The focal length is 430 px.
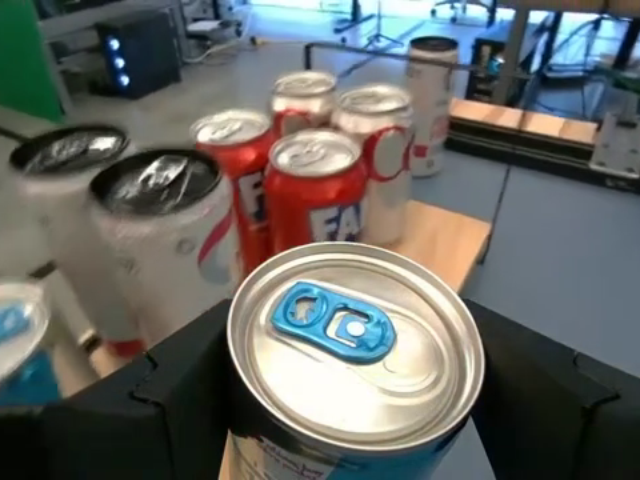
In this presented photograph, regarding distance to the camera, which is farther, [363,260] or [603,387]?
[363,260]

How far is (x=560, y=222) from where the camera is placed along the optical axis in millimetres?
483

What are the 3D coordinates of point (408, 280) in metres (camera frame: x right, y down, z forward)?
(0.020, 0.009, 0.098)

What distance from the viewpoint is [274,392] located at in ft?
0.25

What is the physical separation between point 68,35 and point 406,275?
3.93m

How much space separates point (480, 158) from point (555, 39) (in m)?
2.53

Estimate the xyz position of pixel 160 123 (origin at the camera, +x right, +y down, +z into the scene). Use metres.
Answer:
(-1.123, -0.821, 3.004)

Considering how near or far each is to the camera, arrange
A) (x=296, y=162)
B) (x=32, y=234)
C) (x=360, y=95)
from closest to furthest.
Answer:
1. (x=296, y=162)
2. (x=360, y=95)
3. (x=32, y=234)

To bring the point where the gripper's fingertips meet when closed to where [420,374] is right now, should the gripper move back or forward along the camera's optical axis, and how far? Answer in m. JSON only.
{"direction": "back", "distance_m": 0.029}

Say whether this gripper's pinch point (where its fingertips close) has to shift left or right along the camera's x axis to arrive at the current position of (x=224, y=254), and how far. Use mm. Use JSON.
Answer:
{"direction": "left", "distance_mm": 50}

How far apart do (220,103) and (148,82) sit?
2.382 feet

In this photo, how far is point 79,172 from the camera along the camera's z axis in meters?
0.19

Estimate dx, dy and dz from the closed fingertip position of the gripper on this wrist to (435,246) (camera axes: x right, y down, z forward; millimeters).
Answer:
(96, -15, 279)

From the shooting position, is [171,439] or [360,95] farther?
[360,95]

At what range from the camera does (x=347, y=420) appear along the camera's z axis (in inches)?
2.82

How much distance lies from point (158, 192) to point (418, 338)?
0.436ft

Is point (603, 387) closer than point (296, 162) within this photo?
Yes

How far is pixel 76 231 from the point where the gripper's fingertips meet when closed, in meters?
0.15

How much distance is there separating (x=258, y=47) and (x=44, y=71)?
2.10 meters

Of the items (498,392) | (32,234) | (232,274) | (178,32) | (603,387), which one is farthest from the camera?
(178,32)

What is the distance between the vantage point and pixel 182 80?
3.76 metres

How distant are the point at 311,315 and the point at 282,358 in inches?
0.45

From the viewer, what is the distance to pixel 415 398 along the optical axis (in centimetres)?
7.6

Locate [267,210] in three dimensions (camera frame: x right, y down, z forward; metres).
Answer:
(-0.036, -0.020, 0.291)

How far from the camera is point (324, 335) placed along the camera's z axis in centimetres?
8.5

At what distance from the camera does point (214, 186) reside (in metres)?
0.18

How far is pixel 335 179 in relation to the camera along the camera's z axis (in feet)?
0.85
